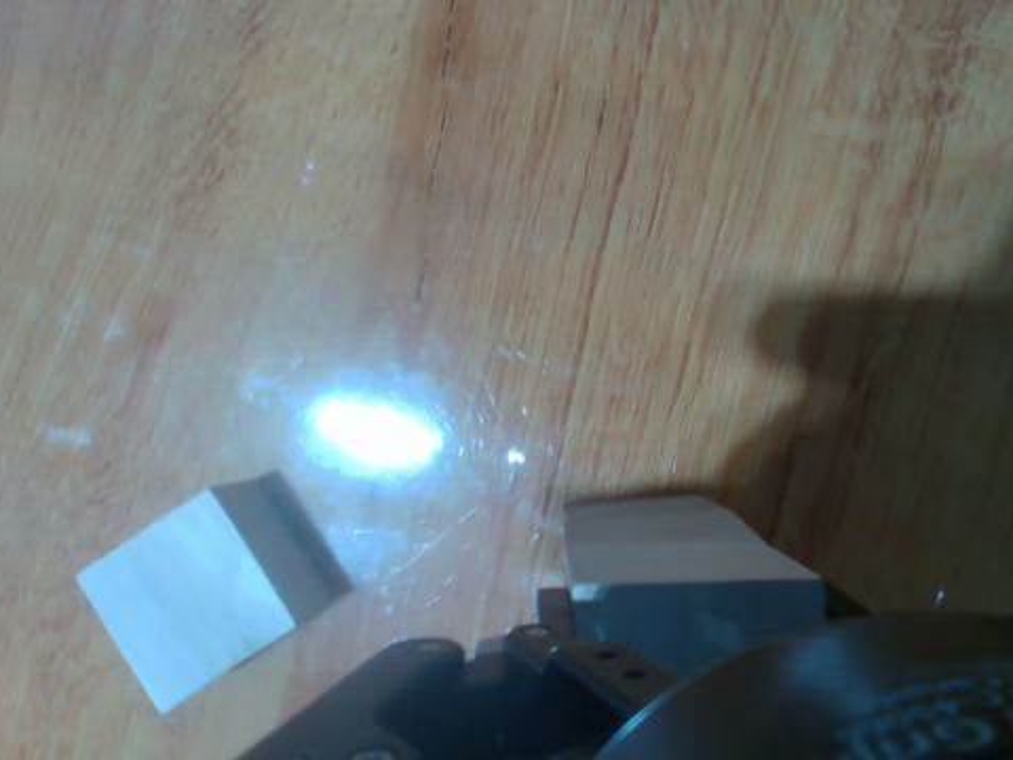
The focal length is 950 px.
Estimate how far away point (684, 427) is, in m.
0.34
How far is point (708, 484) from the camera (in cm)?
33.7
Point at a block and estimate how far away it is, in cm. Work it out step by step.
Position in the image: (224, 577)
Edges: (116, 645), (309, 521)
Span in pixels = sqrt((309 - 116)^2 + (645 - 521)^2) = 229 px
True span ≈ 7.4 cm
Distance from the camera = focal length * true span / span in pixels = 950 * 7.4 / 229 = 30.7 cm
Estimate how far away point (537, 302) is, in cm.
33.8
